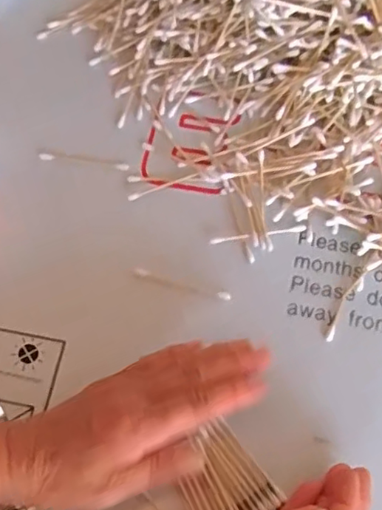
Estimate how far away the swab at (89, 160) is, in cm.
45.2
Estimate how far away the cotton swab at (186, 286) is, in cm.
41.3
